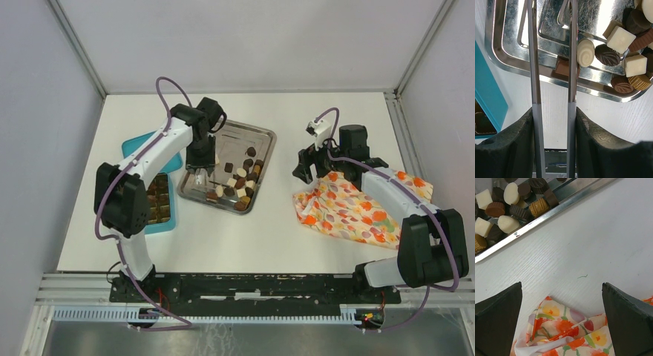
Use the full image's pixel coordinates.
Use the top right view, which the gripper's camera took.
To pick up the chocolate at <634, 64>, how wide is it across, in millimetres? 29
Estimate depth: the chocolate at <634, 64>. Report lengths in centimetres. 22.3
